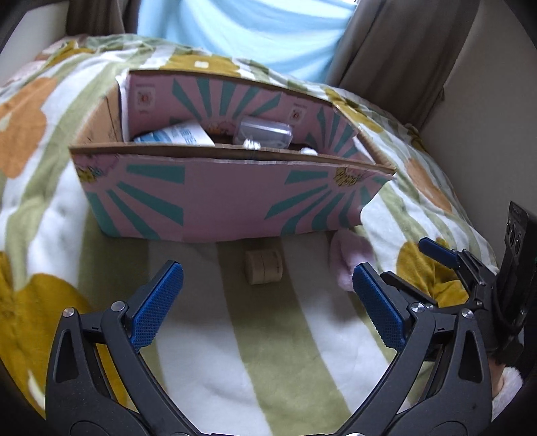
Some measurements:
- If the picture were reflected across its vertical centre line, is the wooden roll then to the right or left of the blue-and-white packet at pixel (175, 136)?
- Left
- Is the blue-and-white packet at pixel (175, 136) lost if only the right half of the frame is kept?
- Yes
